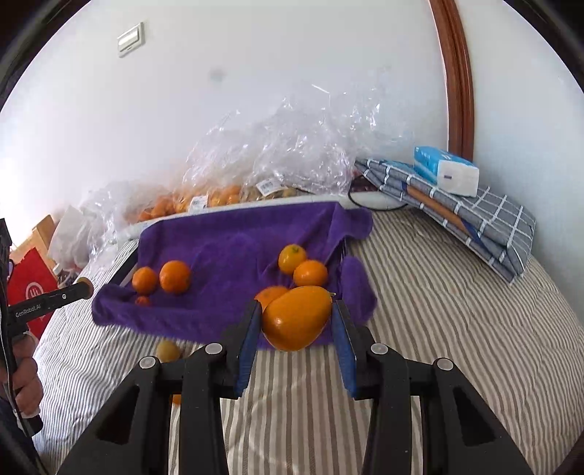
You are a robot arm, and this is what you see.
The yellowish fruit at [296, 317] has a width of 4.2 centimetres.
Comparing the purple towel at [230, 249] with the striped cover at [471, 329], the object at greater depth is the purple towel.
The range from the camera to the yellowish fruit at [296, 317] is 11.2 centimetres.
